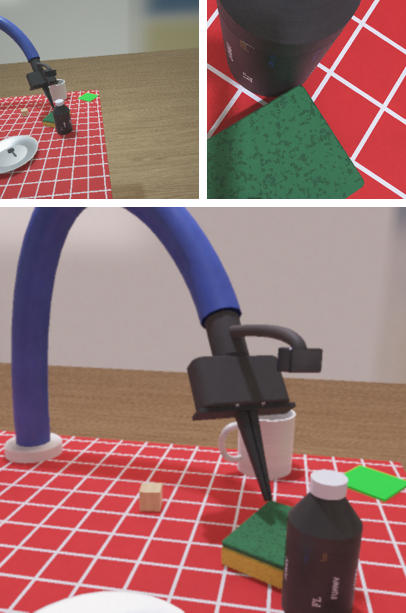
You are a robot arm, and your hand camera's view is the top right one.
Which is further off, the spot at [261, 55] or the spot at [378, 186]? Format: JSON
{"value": "spot at [378, 186]"}

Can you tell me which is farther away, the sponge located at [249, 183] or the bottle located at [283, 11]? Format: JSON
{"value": "sponge"}

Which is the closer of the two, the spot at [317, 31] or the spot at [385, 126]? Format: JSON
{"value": "spot at [317, 31]"}

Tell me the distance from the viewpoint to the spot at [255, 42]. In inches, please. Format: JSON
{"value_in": 4.8}

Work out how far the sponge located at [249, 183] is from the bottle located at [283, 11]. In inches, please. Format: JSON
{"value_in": 3.9}

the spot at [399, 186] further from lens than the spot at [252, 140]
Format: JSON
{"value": true}

